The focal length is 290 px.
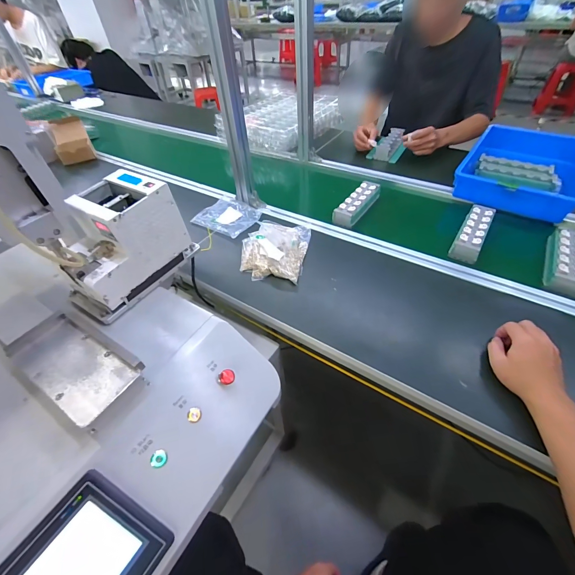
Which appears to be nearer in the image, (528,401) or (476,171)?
(528,401)

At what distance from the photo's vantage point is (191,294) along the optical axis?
77.0 centimetres

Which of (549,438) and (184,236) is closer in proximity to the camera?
(549,438)

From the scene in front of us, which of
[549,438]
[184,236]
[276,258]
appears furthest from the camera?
[276,258]

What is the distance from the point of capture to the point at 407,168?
3.791 feet

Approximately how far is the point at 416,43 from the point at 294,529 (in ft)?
6.315

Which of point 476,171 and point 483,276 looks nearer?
point 483,276

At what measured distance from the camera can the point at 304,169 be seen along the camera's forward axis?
3.711ft

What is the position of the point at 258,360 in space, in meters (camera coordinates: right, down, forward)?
(-0.053, 0.131, 0.518)

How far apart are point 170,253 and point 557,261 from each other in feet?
2.675

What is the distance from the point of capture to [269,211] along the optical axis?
87.1 centimetres

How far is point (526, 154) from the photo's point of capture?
42.26 inches

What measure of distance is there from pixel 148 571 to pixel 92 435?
0.183 meters

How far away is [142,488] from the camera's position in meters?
0.391

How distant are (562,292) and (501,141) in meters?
0.763

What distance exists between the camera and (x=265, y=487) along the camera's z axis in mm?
1054

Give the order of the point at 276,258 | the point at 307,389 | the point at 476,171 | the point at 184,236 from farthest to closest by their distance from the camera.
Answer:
the point at 307,389, the point at 476,171, the point at 276,258, the point at 184,236

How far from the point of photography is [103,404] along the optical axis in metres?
0.384

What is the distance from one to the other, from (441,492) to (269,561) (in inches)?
23.89

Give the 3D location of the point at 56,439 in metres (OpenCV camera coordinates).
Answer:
(-0.313, 0.206, 0.393)

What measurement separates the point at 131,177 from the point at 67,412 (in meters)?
0.405

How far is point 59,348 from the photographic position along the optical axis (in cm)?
45.4

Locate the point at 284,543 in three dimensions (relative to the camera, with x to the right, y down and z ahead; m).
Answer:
(-0.012, 0.864, 0.982)
